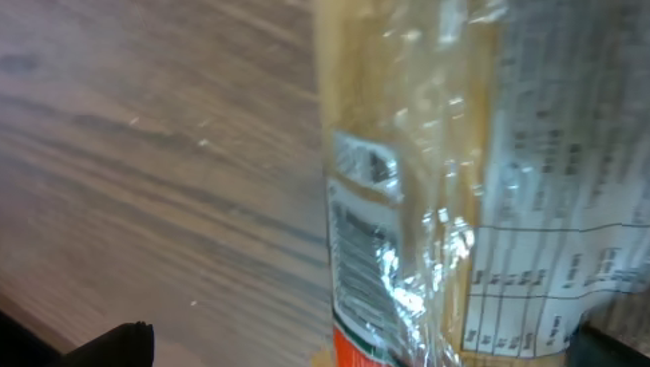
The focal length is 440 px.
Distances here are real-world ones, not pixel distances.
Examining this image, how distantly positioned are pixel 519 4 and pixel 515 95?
0.02 m

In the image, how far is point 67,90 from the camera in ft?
0.59

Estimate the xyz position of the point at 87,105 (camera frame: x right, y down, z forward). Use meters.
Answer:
(-0.092, -0.031, 0.177)

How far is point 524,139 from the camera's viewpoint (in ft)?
0.27

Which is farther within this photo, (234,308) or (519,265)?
(234,308)

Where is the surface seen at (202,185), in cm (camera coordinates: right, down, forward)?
(-4.5, 0.1, 16.4)

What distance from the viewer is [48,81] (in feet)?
0.60

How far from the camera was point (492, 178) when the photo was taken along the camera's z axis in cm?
8.6

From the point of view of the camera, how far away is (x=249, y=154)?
0.15 meters

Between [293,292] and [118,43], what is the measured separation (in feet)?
0.35

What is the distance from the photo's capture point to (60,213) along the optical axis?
221 mm

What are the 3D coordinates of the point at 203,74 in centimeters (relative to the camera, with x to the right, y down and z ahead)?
(-3.8, -3.5, 14.3)

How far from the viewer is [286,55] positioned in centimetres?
12.5

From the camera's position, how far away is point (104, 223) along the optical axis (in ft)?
0.68

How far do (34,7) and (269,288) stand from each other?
13.6 cm

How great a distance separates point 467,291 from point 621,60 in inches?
2.20

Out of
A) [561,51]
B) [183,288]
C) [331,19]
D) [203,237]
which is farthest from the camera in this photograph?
[183,288]

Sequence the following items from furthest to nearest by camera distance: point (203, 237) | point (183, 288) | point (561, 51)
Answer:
point (183, 288) → point (203, 237) → point (561, 51)

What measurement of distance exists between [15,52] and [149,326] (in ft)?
0.45

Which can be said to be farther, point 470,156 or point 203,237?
point 203,237

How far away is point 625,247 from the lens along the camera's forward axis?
0.292ft

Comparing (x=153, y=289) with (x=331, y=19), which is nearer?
(x=331, y=19)
